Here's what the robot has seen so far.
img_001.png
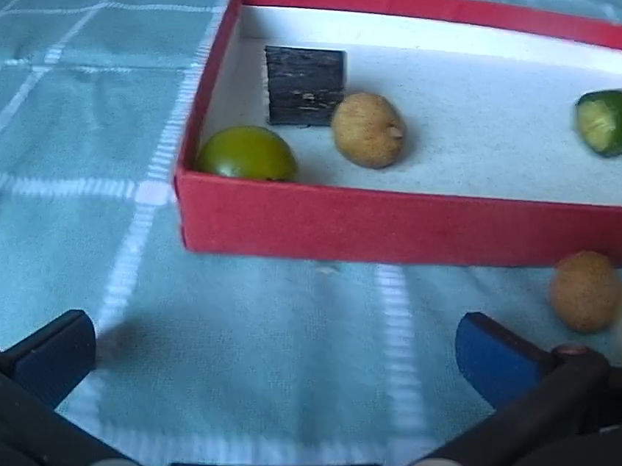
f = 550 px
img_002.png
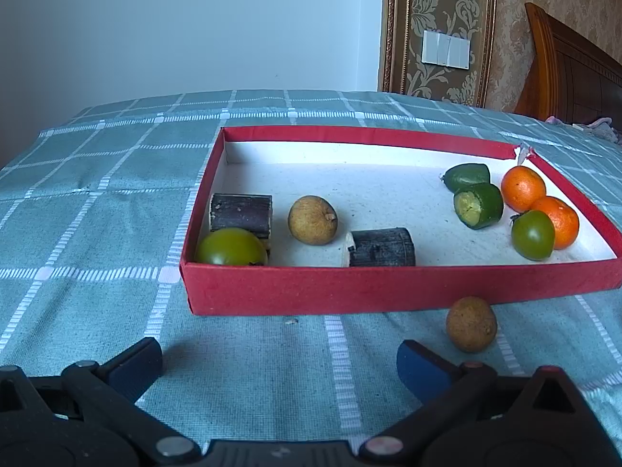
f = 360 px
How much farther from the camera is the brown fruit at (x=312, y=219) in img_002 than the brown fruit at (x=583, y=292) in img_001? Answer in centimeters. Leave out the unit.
4.9
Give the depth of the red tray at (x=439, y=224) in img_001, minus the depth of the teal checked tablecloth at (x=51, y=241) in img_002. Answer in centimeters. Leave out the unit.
-5.7
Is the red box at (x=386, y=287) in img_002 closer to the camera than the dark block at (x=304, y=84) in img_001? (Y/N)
Y
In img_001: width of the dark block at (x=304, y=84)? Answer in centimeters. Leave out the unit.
3.2
